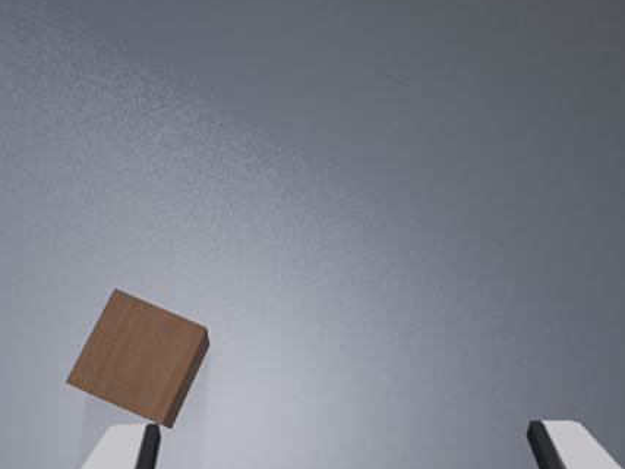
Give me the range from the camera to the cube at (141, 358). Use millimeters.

195

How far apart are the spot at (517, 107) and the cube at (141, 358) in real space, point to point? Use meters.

0.192

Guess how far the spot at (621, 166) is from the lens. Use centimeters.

27.9

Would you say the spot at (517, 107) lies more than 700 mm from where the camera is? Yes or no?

No

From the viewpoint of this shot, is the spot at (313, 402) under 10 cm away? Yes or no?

No

